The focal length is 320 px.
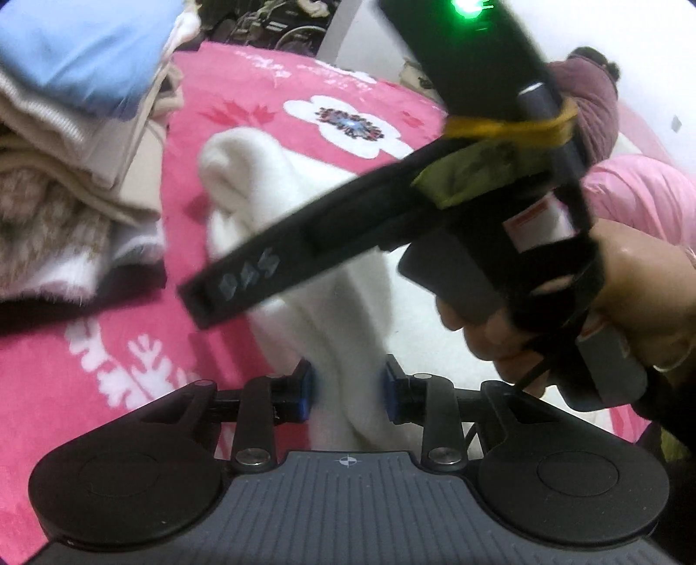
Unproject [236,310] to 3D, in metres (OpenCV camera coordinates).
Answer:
(-0.039, 0.008, 0.108)

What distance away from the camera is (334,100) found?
0.588 meters

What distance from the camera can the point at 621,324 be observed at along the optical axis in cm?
8.8

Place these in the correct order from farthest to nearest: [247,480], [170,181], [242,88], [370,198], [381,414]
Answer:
[242,88] > [170,181] > [381,414] > [370,198] > [247,480]

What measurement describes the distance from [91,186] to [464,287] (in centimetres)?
19.1

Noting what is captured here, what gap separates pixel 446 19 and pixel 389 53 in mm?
2053

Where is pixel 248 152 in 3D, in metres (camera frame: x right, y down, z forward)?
(-0.067, -0.088, 0.194)

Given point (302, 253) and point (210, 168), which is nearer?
point (302, 253)

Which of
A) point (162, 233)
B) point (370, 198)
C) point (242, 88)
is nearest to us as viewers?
point (370, 198)

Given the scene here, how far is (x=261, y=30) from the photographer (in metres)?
1.654

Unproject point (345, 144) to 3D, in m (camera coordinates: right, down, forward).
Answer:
(-0.007, -0.206, 0.443)

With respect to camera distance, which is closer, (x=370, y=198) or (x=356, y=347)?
(x=370, y=198)

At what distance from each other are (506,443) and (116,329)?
0.648 ft

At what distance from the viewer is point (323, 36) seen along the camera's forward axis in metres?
1.690

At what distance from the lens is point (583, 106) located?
76.6cm

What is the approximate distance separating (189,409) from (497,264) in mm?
111

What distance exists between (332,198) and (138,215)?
0.144 meters

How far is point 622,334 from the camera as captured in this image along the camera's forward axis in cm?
9.2

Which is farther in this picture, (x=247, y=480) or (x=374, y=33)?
(x=374, y=33)

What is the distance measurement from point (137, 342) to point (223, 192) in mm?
116

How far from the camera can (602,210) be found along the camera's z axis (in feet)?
1.635

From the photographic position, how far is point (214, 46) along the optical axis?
58.7 centimetres

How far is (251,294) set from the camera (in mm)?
104
